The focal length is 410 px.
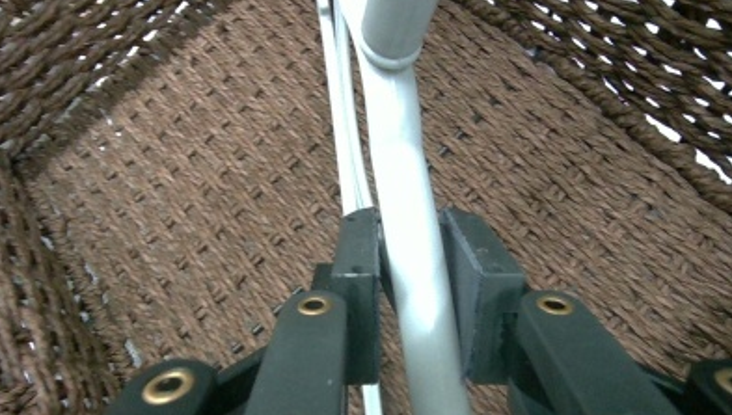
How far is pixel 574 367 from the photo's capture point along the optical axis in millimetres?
54

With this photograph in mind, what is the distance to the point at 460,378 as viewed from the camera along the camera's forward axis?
8.0 centimetres

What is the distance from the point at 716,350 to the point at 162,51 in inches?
12.18

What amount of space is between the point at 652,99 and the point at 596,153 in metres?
0.028

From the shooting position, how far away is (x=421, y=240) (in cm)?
8.5

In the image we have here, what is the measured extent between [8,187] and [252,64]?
0.147m

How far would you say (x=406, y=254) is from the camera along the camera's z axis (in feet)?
0.277

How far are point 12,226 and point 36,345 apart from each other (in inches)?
2.96

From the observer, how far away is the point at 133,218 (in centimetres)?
21.6

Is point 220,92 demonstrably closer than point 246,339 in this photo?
No

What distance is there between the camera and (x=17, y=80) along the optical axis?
21.8cm

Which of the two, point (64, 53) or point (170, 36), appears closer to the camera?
point (64, 53)

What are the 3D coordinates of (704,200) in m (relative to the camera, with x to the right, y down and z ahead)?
(0.136, -0.003, 0.158)

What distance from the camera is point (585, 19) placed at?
0.525 ft

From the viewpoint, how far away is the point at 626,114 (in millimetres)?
171

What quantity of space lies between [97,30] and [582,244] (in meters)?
0.271

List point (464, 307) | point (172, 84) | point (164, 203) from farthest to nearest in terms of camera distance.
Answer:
point (172, 84)
point (164, 203)
point (464, 307)

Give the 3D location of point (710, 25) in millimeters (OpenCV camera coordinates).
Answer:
(106, -56, 121)

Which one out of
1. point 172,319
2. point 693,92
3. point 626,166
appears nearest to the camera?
point 693,92

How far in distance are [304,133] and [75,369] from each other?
0.473ft

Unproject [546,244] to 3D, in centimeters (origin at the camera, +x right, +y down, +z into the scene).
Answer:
(7.6, 1.6, 16.6)

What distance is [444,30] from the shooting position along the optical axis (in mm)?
211
